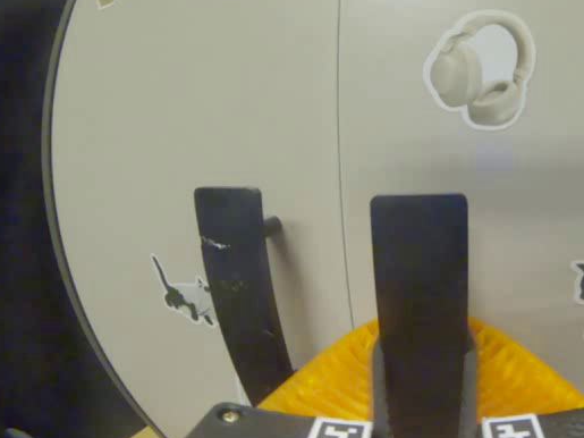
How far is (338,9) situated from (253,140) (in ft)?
0.261

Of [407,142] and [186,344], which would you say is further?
[186,344]

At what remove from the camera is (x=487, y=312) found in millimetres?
141

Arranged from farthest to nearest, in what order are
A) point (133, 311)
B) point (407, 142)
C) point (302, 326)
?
point (133, 311) > point (302, 326) > point (407, 142)

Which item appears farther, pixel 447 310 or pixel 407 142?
pixel 407 142

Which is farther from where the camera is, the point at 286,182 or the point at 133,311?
the point at 133,311

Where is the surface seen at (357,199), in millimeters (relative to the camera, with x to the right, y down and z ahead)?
(28, -10, 155)

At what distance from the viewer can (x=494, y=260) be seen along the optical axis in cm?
13.5

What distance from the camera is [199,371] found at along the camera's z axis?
0.234m

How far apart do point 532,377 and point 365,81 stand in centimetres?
14.3

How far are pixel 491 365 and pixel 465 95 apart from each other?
0.117 metres

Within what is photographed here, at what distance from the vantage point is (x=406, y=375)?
0.122m

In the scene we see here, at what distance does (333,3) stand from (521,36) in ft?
0.287

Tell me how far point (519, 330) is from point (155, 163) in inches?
8.42

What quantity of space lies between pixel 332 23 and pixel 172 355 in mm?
256

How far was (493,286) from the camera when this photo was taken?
0.451 feet

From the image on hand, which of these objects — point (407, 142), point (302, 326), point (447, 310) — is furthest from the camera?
point (302, 326)

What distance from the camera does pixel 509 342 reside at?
111 mm

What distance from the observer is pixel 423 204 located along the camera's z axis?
10.4cm

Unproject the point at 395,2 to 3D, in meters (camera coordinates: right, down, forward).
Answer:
(0.038, -0.107, 0.129)

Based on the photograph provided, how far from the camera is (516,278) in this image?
0.132 metres

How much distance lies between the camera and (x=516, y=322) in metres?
0.137

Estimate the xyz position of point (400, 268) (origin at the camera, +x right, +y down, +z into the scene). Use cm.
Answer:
(3.4, 1.9, 11.3)
